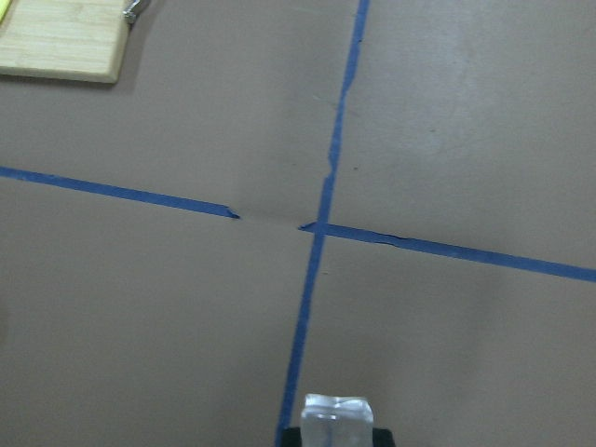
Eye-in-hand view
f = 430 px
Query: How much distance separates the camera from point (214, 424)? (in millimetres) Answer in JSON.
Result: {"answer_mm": 354}
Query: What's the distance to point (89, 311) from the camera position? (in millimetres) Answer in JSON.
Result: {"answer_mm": 384}
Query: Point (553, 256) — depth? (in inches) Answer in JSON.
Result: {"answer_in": 13.5}
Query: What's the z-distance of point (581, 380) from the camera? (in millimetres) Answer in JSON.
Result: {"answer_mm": 325}
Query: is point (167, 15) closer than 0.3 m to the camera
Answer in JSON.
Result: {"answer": false}
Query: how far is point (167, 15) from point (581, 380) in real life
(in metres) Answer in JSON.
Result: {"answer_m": 0.484}
